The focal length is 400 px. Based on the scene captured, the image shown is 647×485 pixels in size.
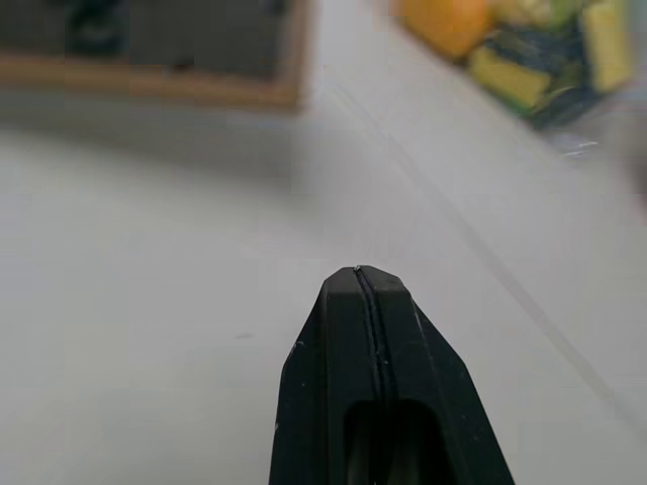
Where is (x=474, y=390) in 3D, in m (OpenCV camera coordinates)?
(0.025, 0.023, 0.062)

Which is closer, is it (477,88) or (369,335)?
(369,335)

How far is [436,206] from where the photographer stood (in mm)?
254

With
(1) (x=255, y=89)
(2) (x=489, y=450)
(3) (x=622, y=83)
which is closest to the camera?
(2) (x=489, y=450)

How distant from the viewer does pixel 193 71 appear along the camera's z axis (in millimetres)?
160

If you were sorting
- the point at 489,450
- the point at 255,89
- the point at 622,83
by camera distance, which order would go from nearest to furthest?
the point at 489,450 < the point at 255,89 < the point at 622,83

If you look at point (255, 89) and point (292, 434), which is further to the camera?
point (255, 89)

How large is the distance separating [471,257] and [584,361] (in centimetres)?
8.5

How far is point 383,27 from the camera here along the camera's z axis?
0.371 meters

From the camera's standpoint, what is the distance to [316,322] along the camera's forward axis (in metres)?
0.074

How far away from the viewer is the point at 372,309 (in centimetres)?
7.2

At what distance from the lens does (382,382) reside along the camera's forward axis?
0.060 meters

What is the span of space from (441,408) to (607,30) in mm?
379

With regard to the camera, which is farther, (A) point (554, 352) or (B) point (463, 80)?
(B) point (463, 80)

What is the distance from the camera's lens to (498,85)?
355 millimetres

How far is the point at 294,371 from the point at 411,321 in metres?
0.022

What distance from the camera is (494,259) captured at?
247mm

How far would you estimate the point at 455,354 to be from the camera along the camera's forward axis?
6.7 centimetres

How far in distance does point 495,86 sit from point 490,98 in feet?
0.038

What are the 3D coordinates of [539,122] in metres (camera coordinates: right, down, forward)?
(0.199, -0.107, 0.355)

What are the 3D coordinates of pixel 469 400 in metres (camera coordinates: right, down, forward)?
(0.023, 0.024, 0.060)

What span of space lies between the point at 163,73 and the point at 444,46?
0.290m

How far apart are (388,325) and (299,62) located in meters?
0.136
